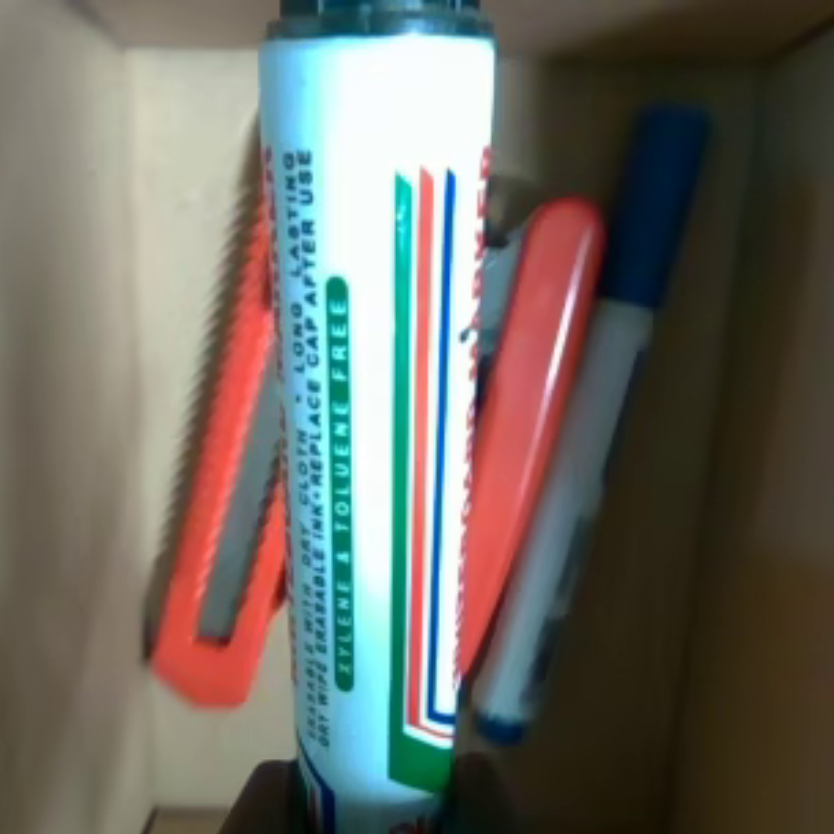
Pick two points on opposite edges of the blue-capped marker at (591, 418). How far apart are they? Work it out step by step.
Actual span ~ 13.8 cm
Edges: (501, 740), (680, 104)
Span in pixels = sqrt((680 - 501)**2 + (740 - 104)**2) = 661 px
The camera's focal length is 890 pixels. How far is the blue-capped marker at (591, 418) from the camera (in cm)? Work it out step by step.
Depth = focal length * actual span / span in pixels = 890 * 13.8 / 661 = 18.6 cm
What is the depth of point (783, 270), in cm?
16.7
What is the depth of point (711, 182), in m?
0.182
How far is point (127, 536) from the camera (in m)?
0.199
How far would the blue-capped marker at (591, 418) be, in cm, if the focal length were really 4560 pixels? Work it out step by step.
Depth = focal length * actual span / span in pixels = 4560 * 13.8 / 661 = 95.2 cm
